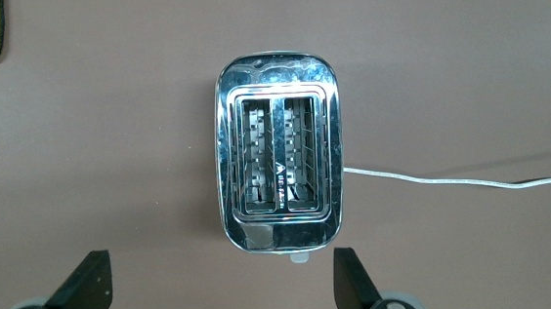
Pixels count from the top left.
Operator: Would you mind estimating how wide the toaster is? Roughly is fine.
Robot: 0.15 m
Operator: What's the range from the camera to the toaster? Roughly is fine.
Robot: 0.46 m
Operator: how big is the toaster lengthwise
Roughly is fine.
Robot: 0.25 m
